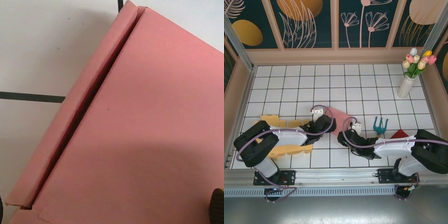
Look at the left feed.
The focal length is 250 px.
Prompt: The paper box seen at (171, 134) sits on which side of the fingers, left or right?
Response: right

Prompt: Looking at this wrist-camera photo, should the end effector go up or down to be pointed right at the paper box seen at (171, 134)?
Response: up

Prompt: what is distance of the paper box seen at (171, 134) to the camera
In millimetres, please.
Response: 101 mm

